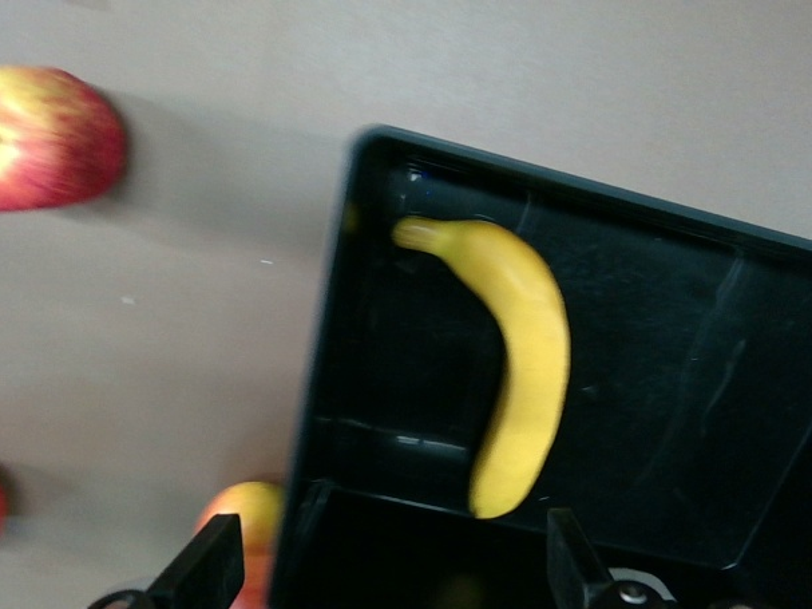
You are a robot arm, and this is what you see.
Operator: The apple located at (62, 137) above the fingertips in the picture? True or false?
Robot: True
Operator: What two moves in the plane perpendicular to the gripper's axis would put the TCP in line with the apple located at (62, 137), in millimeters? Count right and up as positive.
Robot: [-154, 141]
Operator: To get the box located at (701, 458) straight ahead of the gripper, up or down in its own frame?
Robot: down
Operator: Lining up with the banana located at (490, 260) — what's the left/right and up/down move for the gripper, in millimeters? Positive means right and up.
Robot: [40, 87]
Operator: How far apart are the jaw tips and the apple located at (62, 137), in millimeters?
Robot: 223
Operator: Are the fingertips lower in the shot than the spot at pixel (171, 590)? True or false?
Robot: False
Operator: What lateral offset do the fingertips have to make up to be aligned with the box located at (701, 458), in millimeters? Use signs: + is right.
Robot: 190
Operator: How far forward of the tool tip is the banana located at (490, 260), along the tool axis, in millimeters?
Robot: 108
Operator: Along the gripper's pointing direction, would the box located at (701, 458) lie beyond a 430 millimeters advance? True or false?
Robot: False
